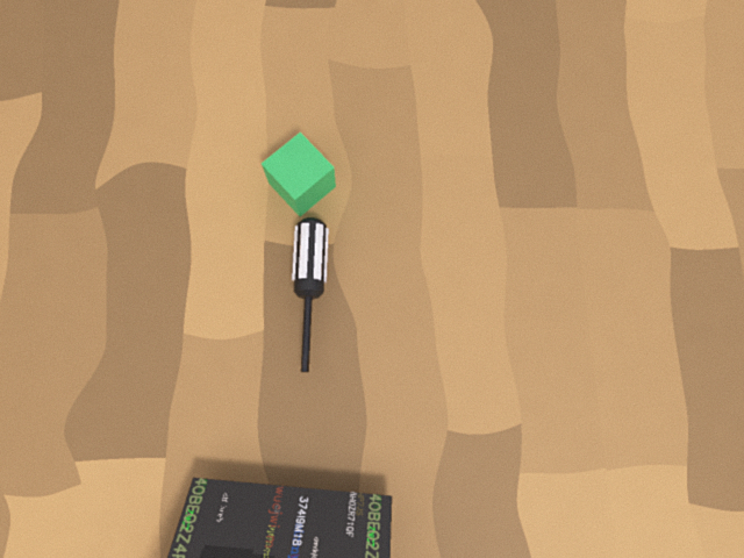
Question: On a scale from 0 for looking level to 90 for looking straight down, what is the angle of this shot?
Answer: 77 deg

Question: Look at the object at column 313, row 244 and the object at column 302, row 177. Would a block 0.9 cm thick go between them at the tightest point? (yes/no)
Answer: no

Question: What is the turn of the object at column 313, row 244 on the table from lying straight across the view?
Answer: 89 deg

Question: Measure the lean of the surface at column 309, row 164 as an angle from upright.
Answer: 90 deg

